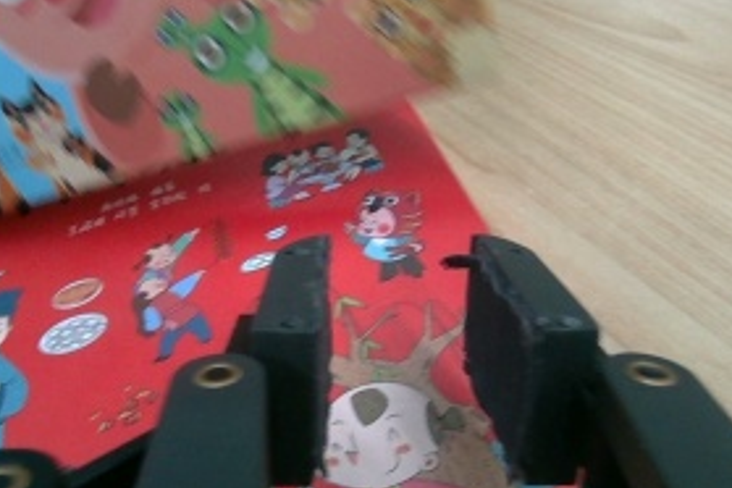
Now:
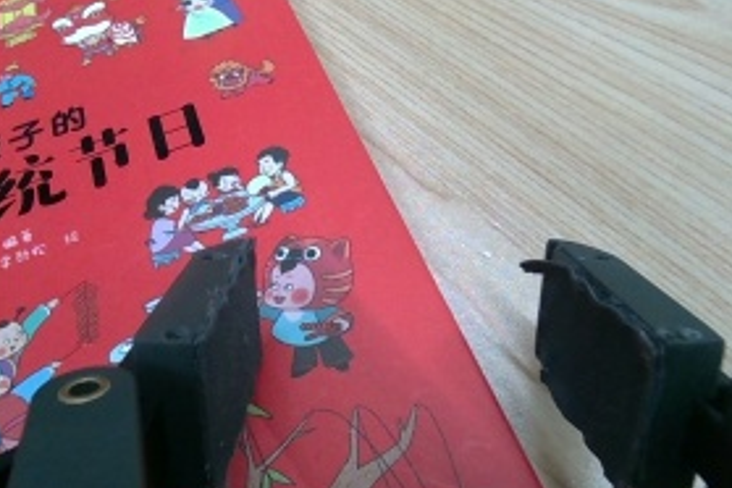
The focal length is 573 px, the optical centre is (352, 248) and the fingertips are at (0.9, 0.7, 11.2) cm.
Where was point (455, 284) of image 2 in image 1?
[497, 228]
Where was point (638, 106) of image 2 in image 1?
[636, 109]
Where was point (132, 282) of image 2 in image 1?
[255, 218]
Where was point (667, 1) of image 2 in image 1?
[660, 34]
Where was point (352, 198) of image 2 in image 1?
[420, 165]
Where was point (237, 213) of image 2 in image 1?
[332, 173]
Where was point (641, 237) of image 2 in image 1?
[638, 201]
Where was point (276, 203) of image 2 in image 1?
[362, 166]
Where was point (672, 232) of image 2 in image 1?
[662, 197]
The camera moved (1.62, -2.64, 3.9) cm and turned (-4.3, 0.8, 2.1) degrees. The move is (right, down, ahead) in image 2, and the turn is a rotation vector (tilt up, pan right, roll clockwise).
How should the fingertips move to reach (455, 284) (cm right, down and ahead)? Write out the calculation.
In image 1: (497, 228)
Lens distortion: small
With the camera's turn undone = (497, 228) rotated by (4.3, -0.8, -2.1) degrees = (488, 180)
Disparity in y = 180 - 284 = -104 px
Pixels from centre = 180 - 248 = -68 px
Depth = (focal length · move down - pixels from centre · move ahead) / disparity = (573 · (-2.64) - (-68) · 3.9) / (-104) = (-1512.72 - (-265.2)) / (-104) = -1247.52 / (-104) = 12.0 cm
Right of the camera = (x - centre x) · depth / focal length = (455 - 352) · 12.0 / 573 = 2.2 cm
Down from the camera = (y - centre y) · depth / focal length = (284 - 248) · 12.0 / 573 = 0.8 cm
From the fingertips = (right, down, depth) - fingertips = (2.2, 0.8, 12.0) - (0.9, 0.7, 11.2) = (1.3, 0.1, 0.8) cm
Would the fingertips close on that exact spot? maybe
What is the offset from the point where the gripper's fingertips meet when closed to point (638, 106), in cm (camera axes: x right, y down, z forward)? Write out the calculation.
In image 1: (636, 109)
Lens distortion: small
With the camera's turn undone = (636, 109) rotated by (4.3, -0.8, -2.1) degrees = (626, 53)
Disparity in y = 53 - 106 = -53 px
Pixels from centre = 53 - 248 = -195 px
Depth = (focal length · move down - pixels from centre · move ahead) / disparity = (573 · (-2.64) - (-195) · 3.9) / (-53) = (-1512.72 - (-760.5)) / (-53) = -752.22 / (-53) = 14.2 cm
Right of the camera = (x - centre x) · depth / focal length = (638 - 352) · 14.2 / 573 = 7.1 cm
Down from the camera = (y - centre y) · depth / focal length = (106 - 248) · 14.2 / 573 = -3.5 cm
From the fingertips = (right, down, depth) - fingertips = (7.1, -3.5, 14.2) - (0.9, 0.7, 11.2) = (6.2, -4.2, 3.0) cm
Would the fingertips close on that exact spot? no
